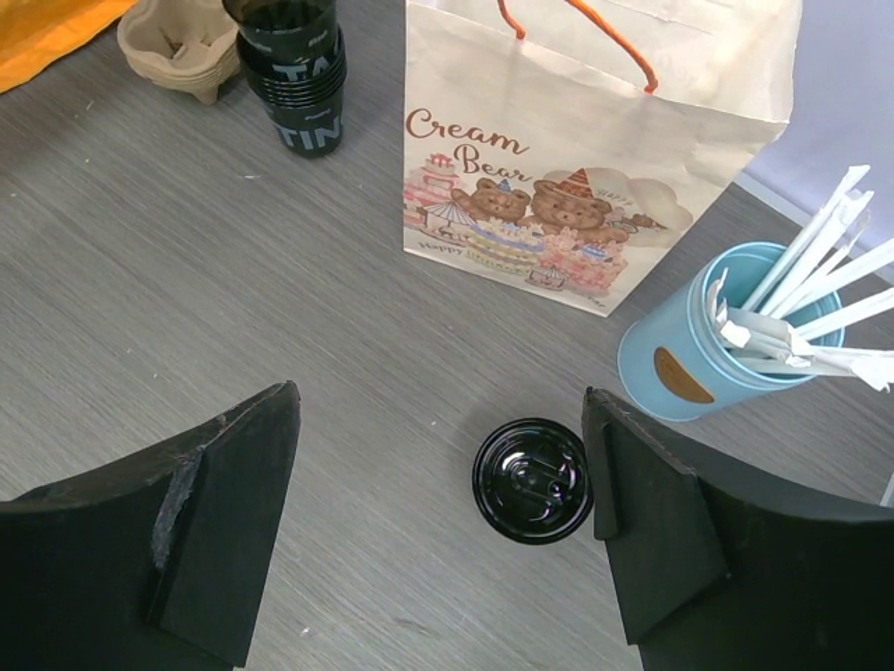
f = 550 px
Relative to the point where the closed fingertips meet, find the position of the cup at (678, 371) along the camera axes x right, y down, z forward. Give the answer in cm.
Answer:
[18.0, 1.0, 27.3]
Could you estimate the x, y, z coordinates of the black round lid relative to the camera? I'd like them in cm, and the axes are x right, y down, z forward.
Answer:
[6.0, 10.6, 41.0]
